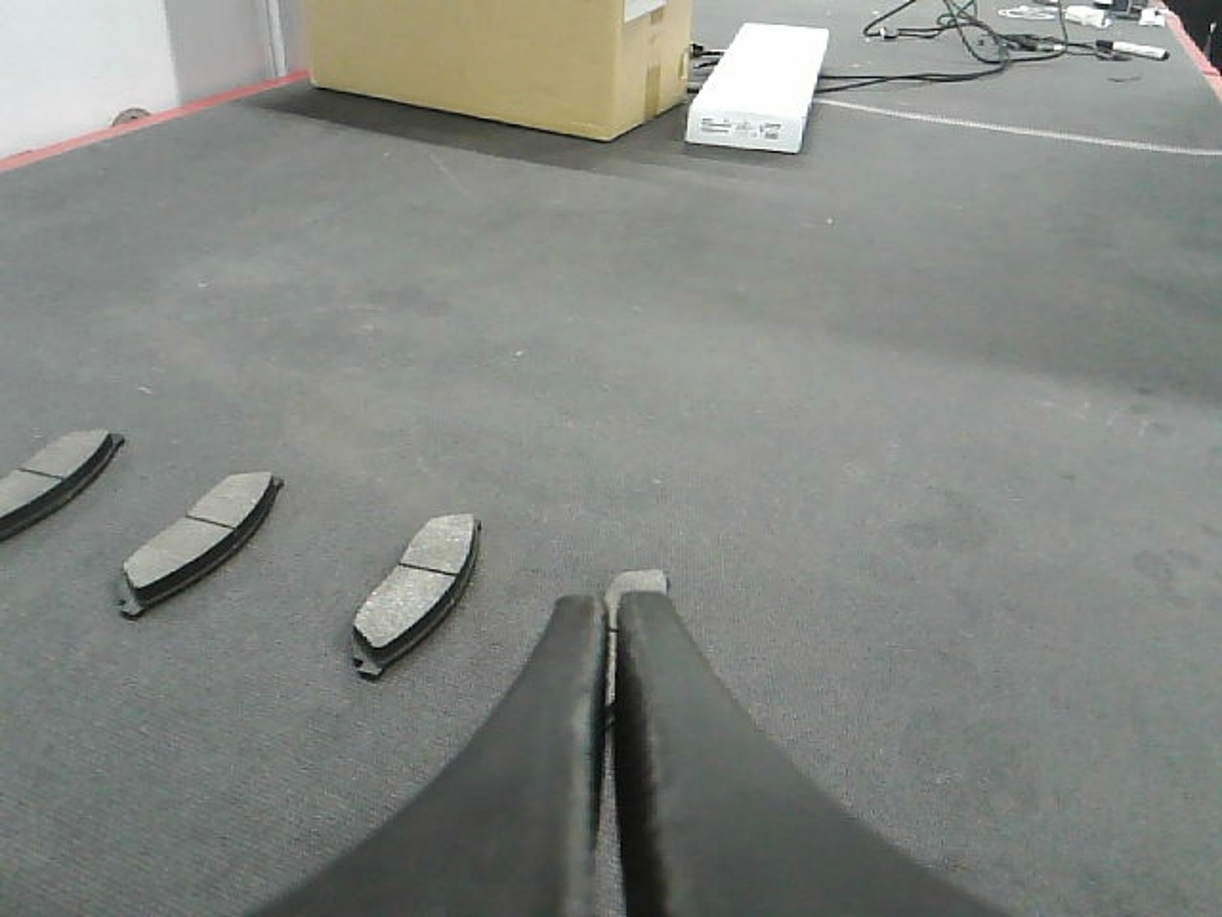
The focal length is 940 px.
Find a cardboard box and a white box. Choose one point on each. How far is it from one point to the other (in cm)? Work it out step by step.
Cardboard box: pixel (587, 67), depth: about 111.2 cm
White box: pixel (753, 106), depth: about 114.2 cm
Difference across the image: about 20.2 cm
Depth difference = 114.2 - 111.2 = 3.0 cm
Total distance = sqrt(difference across the image^2 + depth difference^2) = sqrt(20.2^2 + 3.0^2) = 20.4 cm
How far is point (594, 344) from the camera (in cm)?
70.7
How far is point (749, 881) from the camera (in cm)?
6.1
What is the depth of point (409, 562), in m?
0.479
